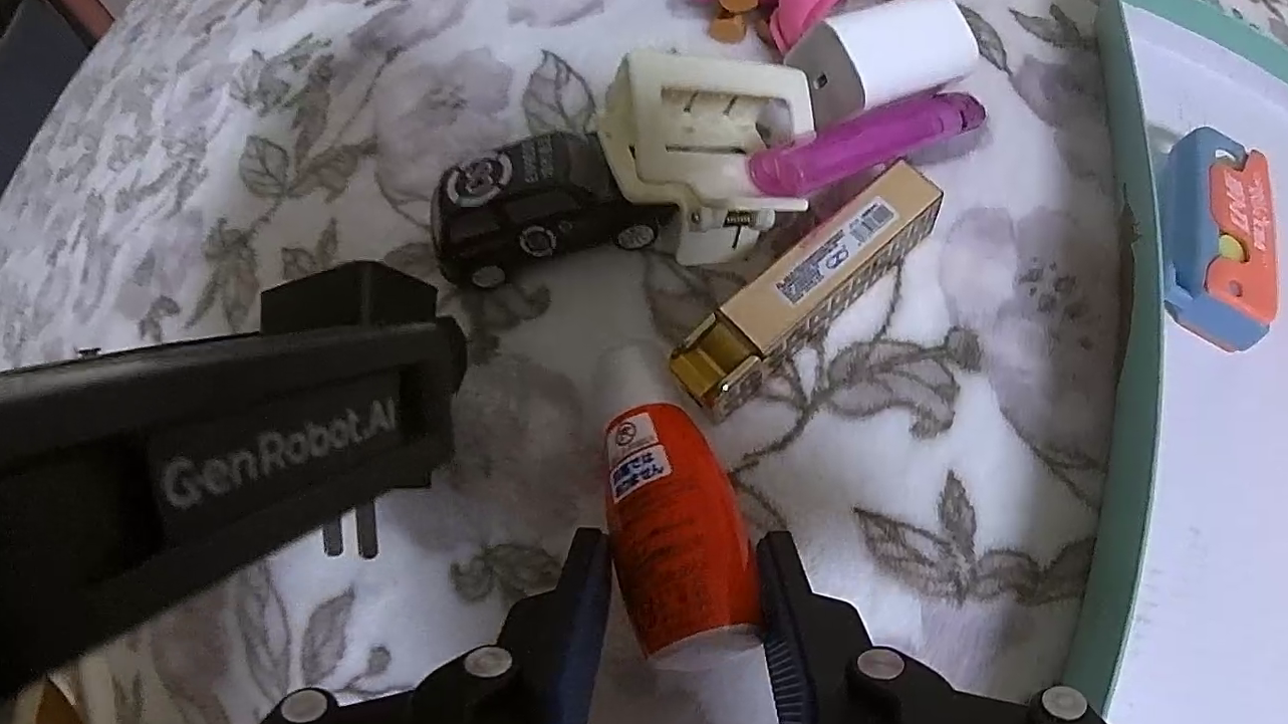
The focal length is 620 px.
vertically in the picture, does the glossy black toy car go down or up to reach the orange glue bottle?

down

In terms of width, is the orange glue bottle larger than 4.9 centimeters? (yes/no)

no

